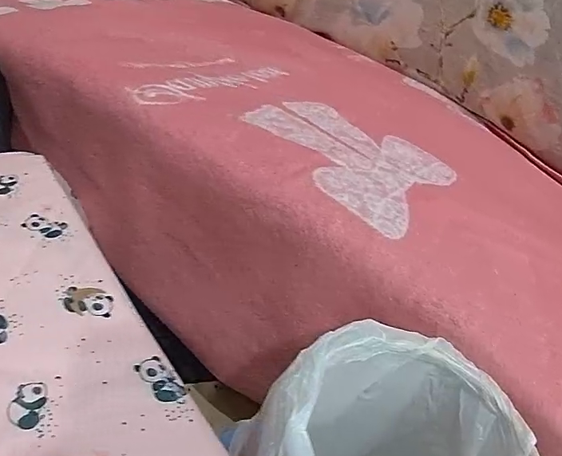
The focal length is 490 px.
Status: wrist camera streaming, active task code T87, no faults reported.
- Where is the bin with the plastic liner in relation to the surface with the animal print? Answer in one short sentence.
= The lined bin is next to the animal-print surface, to its right.
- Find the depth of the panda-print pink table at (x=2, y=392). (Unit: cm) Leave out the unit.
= 24.0
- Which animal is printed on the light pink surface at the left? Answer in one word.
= Panda
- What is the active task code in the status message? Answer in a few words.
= Task code T87
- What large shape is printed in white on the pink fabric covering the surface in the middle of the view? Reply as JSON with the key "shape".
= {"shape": "bow"}
